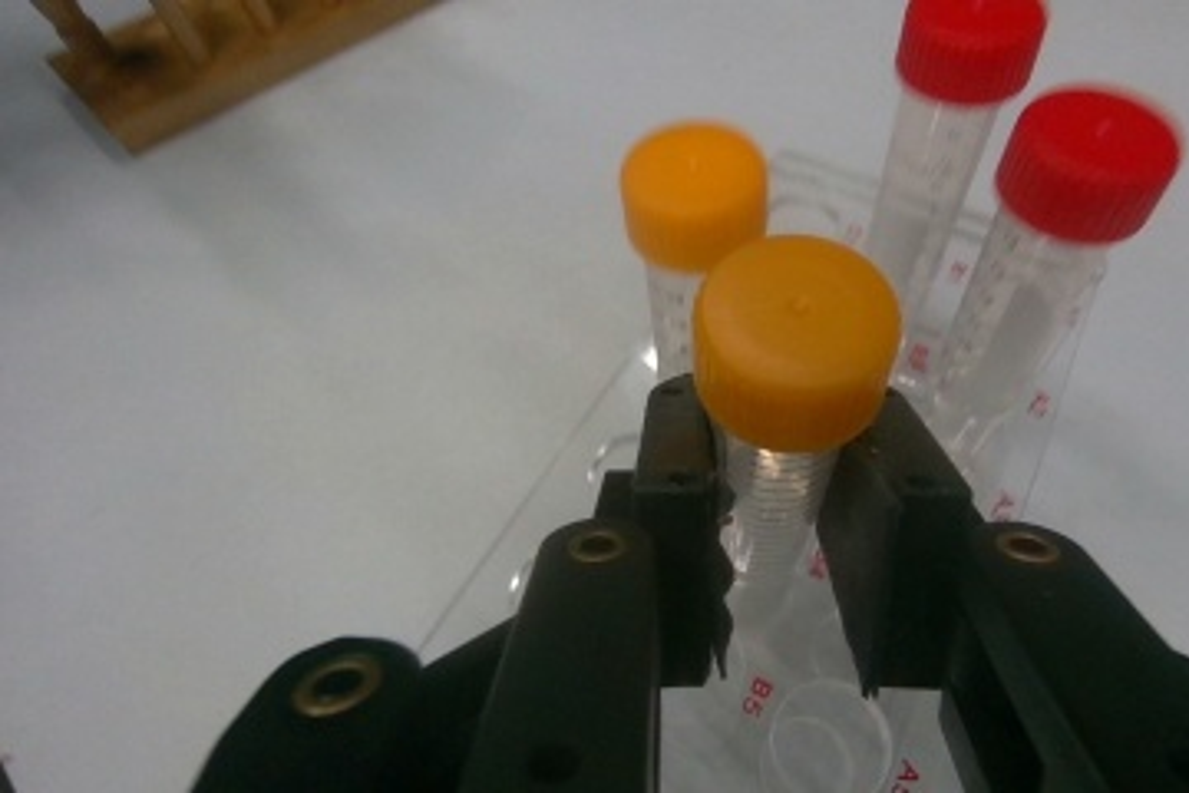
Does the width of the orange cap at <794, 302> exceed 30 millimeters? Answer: Nope
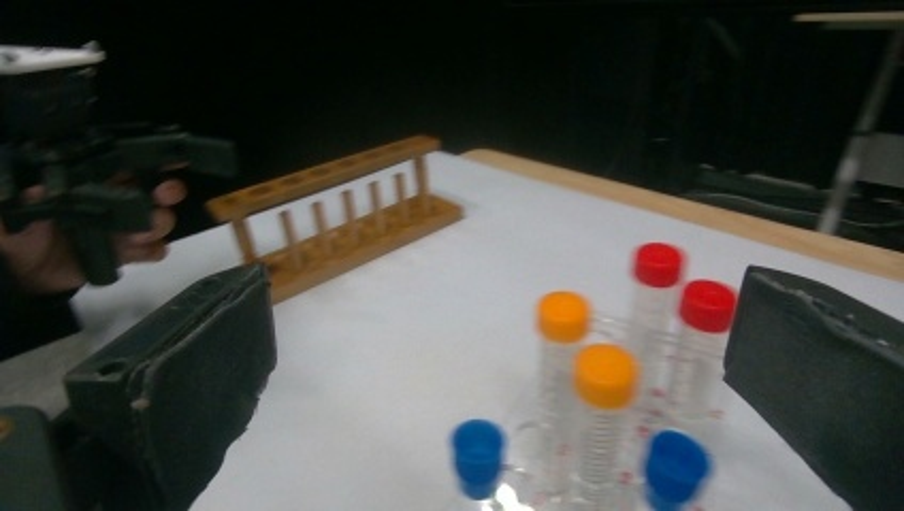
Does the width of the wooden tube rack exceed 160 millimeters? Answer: Nope
